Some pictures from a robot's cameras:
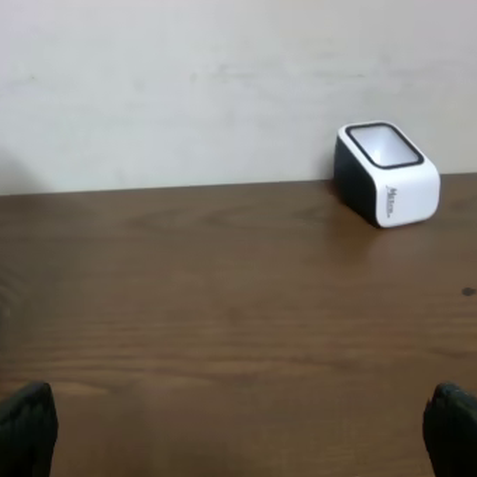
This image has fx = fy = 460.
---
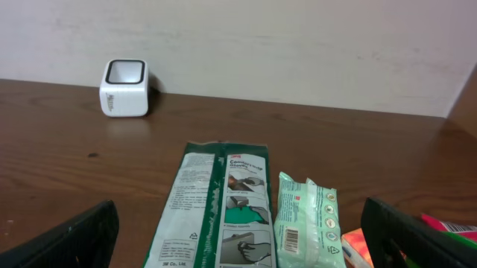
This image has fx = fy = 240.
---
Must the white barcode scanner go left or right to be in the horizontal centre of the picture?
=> right
